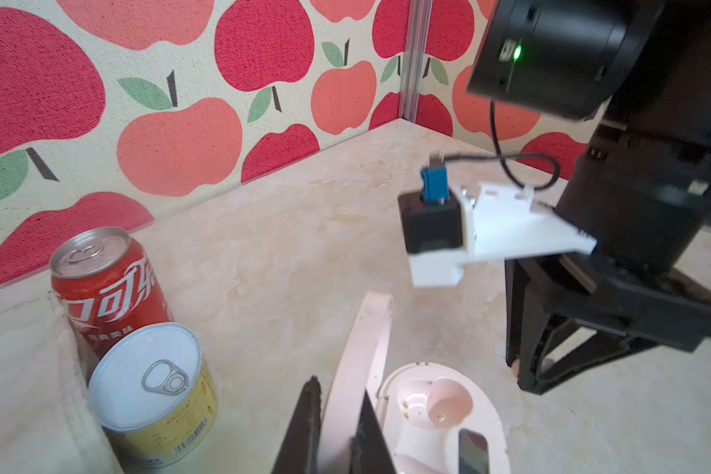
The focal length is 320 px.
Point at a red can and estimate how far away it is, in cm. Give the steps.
Location: (106, 286)
Endpoints: (79, 234), (131, 331)
Apparent span = √((131 - 79)² + (331 - 234)²) = 110 px
Real span ≈ 8.4 cm
Distance from the camera = focal length × real span / apparent span = 320 × 8.4 / 110 = 24.4 cm
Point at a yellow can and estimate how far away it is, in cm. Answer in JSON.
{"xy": [151, 387], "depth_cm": 22.6}
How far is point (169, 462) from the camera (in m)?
0.24
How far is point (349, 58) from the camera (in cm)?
65.5
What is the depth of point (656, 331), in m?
0.13
